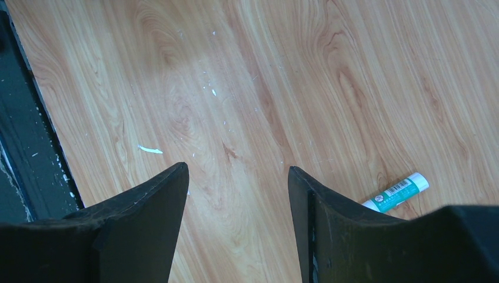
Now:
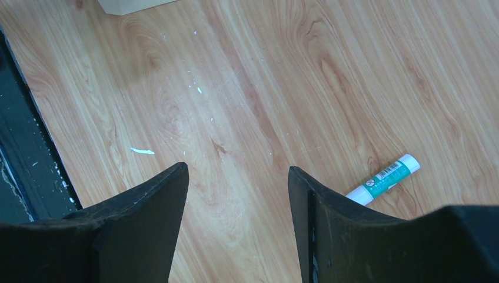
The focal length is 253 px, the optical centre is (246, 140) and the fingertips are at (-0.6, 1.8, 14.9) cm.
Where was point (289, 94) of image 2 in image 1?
[305, 103]
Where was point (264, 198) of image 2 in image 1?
[272, 206]
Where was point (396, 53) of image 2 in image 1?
[413, 72]
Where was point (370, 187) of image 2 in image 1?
[379, 203]
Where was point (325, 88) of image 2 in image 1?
[341, 101]
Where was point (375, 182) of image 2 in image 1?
[384, 198]
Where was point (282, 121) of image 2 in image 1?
[295, 131]
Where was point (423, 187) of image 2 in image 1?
[429, 206]
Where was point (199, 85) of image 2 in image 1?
[214, 87]
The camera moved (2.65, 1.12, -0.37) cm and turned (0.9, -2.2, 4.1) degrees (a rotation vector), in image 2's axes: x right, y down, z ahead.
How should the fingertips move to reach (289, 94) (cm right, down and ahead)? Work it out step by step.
Match in image 1: (305, 103)
Lens distortion: small
With the camera's turn undone = (305, 103) rotated by (-0.9, 2.2, -4.1) degrees = (312, 102)
Shift in x = 312 - 289 = 23 px
Pixels from centre = 312 - 246 = 66 px
Depth = (focal length * move right - pixels from centre * move ahead) / shift = (253 * 2.65 - 66 * (-0.37)) / 23 = (670.45 - (-24.42)) / 23 = 694.87 / 23 = 30.2 cm
Right of the camera = (x - centre x) * depth / focal length = (289 - 246) * 30.2 / 253 = 5.1 cm
Down from the camera = (y - centre y) * depth / focal length = (94 - 140) * 30.2 / 253 = -5.5 cm
Offset = (right, down, depth) - fingertips = (5.1, -5.5, 30.2) - (-0.6, 1.8, 14.9) = (5.7, -7.3, 15.3) cm
Between the fingers? no
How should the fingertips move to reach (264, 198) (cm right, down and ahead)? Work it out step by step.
Match in image 1: (272, 206)
Lens distortion: small
With the camera's turn undone = (272, 206) rotated by (-0.9, 2.2, -4.1) degrees = (287, 208)
Shift in x = 287 - 264 = 23 px
Pixels from centre = 287 - 246 = 41 px
Depth = (focal length * move right - pixels from centre * move ahead) / shift = (253 * 2.65 - 41 * (-0.37)) / 23 = (670.45 - (-15.17)) / 23 = 685.62 / 23 = 29.8 cm
Right of the camera = (x - centre x) * depth / focal length = (264 - 246) * 29.8 / 253 = 2.1 cm
Down from the camera = (y - centre y) * depth / focal length = (198 - 140) * 29.8 / 253 = 6.8 cm
Offset = (right, down, depth) - fingertips = (2.1, 6.8, 29.8) - (-0.6, 1.8, 14.9) = (2.7, 5.0, 14.9) cm
Between the fingers? no
